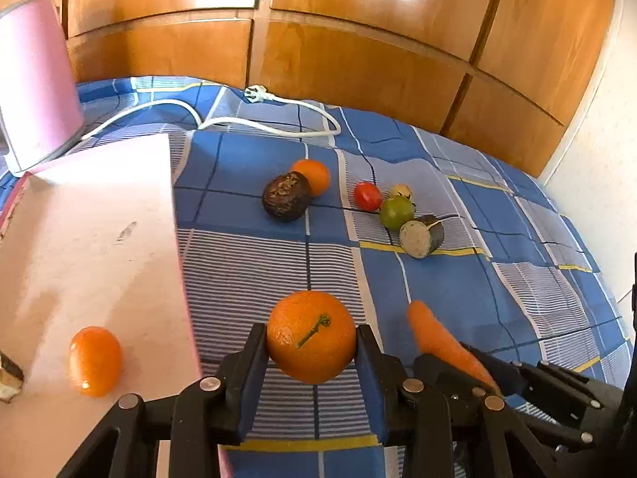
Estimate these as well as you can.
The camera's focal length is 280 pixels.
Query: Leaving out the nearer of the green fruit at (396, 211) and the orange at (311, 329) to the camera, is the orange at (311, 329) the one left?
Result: No.
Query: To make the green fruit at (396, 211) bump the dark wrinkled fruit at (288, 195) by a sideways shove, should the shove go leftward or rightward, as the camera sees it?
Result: Leftward.
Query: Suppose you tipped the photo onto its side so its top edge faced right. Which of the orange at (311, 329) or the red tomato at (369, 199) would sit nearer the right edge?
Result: The red tomato.
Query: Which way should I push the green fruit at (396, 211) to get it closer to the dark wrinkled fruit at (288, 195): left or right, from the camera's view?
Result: Left.
